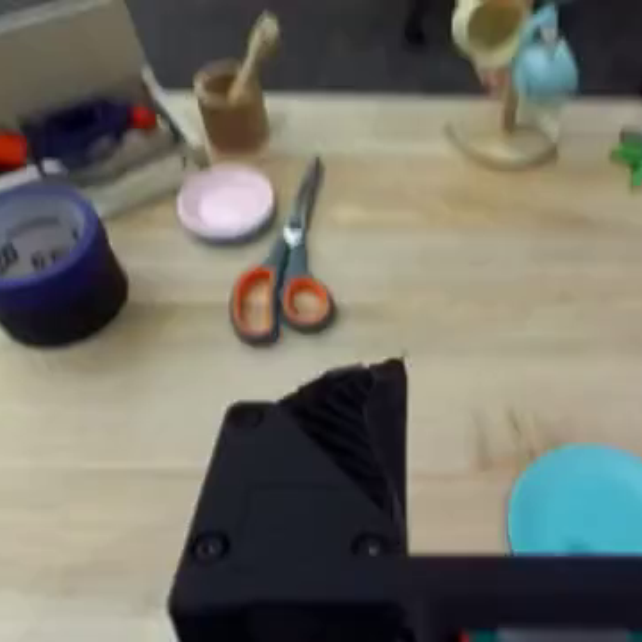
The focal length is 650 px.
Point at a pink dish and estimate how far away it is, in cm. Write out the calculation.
Position in the image: (227, 193)
Opposite edges: (177, 203), (273, 203)
Size in pixels = 273 - 177 = 96 px
Physical size: about 7.9 cm
Distance = focal length * physical size / size in pixels = 650 * 7.9 / 96 = 53.5 cm
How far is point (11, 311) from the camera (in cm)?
43.7
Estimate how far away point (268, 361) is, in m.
0.47
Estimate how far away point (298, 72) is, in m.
2.15
